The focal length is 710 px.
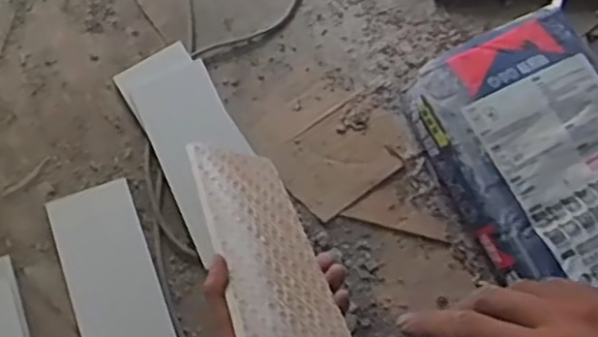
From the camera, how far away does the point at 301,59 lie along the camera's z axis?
1167 mm

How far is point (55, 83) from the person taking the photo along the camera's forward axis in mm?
1087

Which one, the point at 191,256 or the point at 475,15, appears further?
the point at 475,15

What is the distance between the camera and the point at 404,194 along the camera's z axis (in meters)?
1.121

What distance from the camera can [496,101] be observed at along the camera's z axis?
1.073 m

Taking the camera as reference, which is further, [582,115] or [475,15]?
[475,15]

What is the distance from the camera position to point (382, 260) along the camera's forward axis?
1080 millimetres

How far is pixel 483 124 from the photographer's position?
1.064 metres

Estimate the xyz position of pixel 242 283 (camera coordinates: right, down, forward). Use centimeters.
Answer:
(-5.8, 11.5, 72.2)

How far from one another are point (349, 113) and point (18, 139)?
52.2 centimetres

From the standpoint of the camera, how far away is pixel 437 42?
121.7cm

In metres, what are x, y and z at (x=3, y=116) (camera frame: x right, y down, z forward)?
(-0.461, -0.079, 1.058)

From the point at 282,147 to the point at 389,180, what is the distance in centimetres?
17.3

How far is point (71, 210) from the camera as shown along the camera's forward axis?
0.957 meters

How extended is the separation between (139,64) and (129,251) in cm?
33.3

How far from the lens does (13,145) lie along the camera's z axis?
41.38 inches

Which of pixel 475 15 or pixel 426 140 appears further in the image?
pixel 475 15

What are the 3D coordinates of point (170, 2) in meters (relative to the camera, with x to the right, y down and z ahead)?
(-0.216, -0.280, 1.163)

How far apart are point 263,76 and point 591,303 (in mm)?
780

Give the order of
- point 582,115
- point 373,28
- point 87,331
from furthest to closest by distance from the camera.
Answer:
point 373,28
point 582,115
point 87,331

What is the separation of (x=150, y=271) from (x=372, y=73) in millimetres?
481

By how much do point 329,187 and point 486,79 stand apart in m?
0.279

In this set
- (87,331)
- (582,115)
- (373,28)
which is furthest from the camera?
(373,28)
